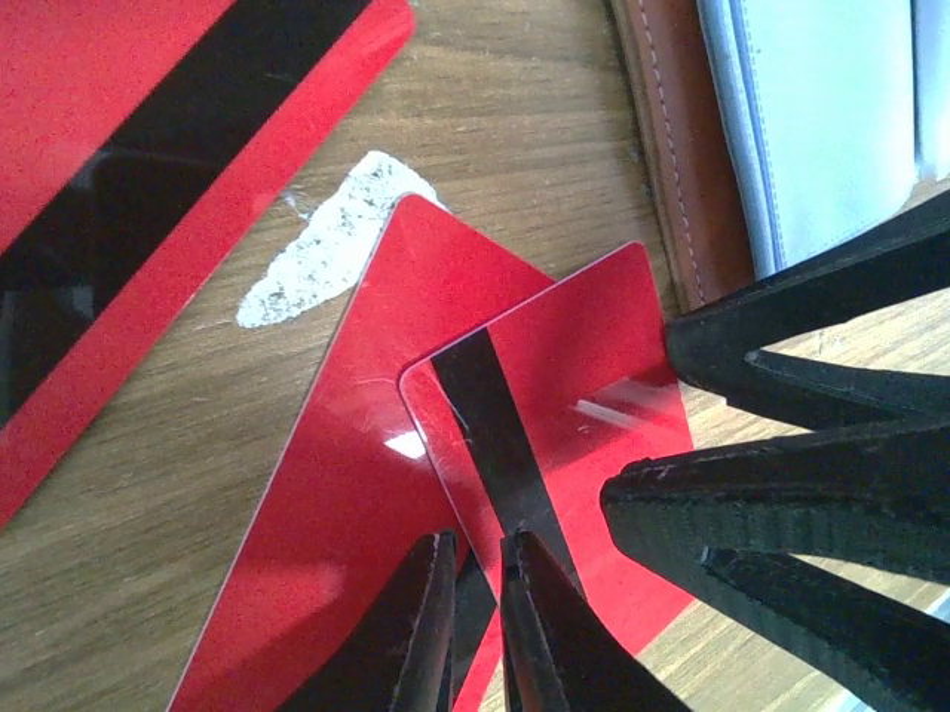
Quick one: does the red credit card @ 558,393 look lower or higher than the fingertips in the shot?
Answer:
In the shot, the red credit card @ 558,393 appears higher than the fingertips.
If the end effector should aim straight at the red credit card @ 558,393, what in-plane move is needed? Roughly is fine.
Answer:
The lateral and vertical move bringing the gripper in line with the red credit card @ 558,393 is 1 cm right and 2 cm up.
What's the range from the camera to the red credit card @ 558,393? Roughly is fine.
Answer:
The depth of the red credit card @ 558,393 is 10 cm.
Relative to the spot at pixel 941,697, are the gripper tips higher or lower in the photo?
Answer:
In the photo, the gripper tips appear higher than the spot at pixel 941,697.
